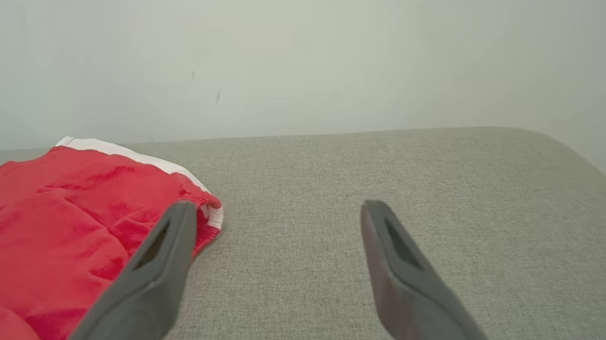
The distance between the camera and pixel (84, 13) comes out to 21.8 in.
Pixel (524, 293) appears at a camera distance of 10.7 in.
Checking pixel (280, 90) against pixel (543, 294), the farther from the camera turns out to be pixel (280, 90).
Between pixel (524, 293) and pixel (343, 32), the distance is 16.2 in.
The estimated depth of pixel (343, 32) from the camera is 22.5 in.
The distance of pixel (298, 334) from pixel (280, 90) is about 16.8 in.
In this image, the depth of pixel (295, 21) is roughly 22.2 in.
